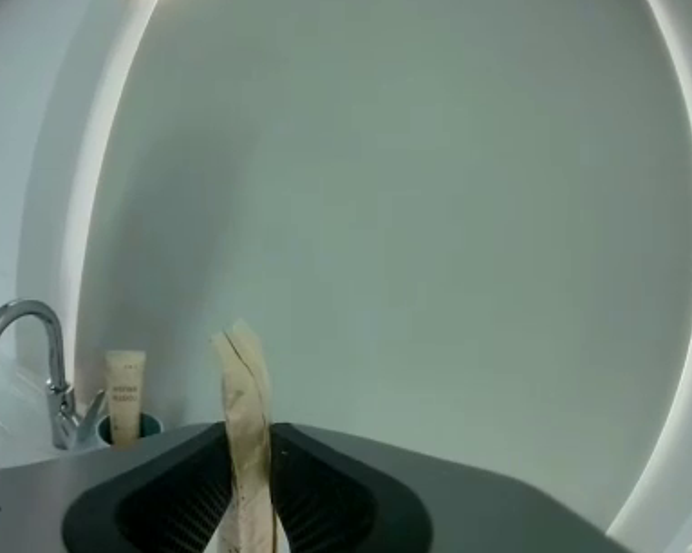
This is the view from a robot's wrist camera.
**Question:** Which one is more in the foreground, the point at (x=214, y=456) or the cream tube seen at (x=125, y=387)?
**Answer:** the point at (x=214, y=456)

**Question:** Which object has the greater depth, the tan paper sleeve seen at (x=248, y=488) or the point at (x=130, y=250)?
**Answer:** the point at (x=130, y=250)

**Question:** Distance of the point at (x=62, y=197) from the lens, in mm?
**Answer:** 359 mm

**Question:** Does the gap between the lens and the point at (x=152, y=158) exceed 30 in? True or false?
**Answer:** false

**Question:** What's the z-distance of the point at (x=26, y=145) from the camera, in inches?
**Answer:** 10.6 in

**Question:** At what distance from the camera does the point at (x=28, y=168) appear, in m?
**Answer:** 0.273 m

